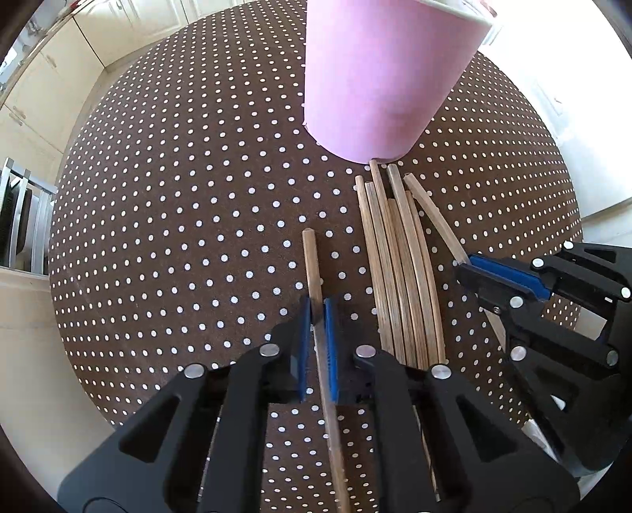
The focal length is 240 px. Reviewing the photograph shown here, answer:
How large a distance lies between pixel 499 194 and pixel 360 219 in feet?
0.352

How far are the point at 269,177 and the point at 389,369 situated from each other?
0.344 ft

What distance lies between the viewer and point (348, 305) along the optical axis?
11.4cm

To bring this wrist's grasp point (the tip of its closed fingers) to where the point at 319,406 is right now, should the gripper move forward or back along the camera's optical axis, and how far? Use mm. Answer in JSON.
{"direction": "back", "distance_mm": 29}

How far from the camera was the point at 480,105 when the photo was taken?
0.151 meters

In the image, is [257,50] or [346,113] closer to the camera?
[346,113]

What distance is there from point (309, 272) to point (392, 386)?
0.065 meters

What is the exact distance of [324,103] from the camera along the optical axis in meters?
0.101

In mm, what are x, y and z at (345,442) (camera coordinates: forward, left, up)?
(98, -15, -105)

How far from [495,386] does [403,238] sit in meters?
0.120

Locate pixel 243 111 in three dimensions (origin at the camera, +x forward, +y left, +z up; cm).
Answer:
(13.2, 4.7, 8.3)

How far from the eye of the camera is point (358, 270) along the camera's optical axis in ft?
0.385

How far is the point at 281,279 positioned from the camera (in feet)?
0.373

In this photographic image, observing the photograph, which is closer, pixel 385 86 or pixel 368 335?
pixel 385 86

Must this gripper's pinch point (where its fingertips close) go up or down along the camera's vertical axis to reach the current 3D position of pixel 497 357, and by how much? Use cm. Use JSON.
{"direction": "down", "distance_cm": 3.7}

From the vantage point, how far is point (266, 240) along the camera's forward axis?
11.7cm

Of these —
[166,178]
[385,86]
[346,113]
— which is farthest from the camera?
[166,178]

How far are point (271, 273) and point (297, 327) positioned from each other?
0.103ft

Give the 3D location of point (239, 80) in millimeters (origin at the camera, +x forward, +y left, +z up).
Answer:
(138, 55, 115)

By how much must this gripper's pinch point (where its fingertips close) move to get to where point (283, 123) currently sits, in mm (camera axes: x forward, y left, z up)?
(0, 20, 106)

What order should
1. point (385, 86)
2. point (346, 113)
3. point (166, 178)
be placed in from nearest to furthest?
point (385, 86) < point (346, 113) < point (166, 178)

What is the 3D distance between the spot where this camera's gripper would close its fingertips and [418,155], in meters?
0.108

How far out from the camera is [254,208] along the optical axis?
4.72 inches

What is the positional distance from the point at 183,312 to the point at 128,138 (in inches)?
5.21

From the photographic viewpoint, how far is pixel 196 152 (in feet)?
0.408

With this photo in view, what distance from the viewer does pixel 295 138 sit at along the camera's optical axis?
12.9 centimetres

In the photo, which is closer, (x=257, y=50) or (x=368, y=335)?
(x=368, y=335)
